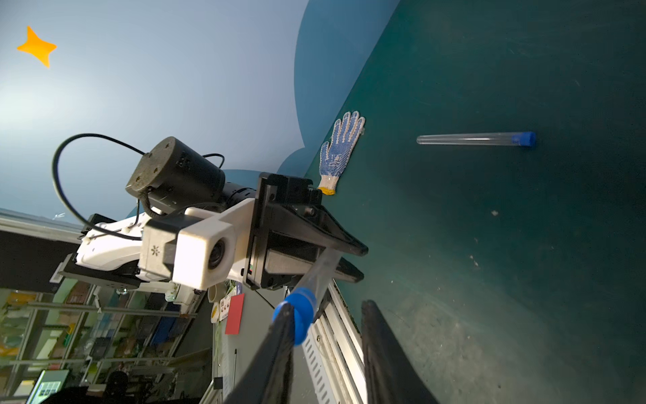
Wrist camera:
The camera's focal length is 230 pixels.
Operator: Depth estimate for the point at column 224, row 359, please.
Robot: 72cm.
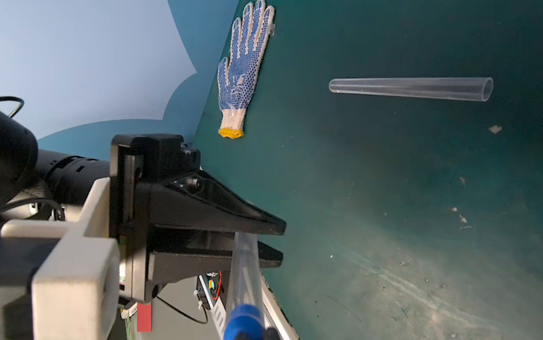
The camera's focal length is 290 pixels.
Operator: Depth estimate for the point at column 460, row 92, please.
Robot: 24cm.
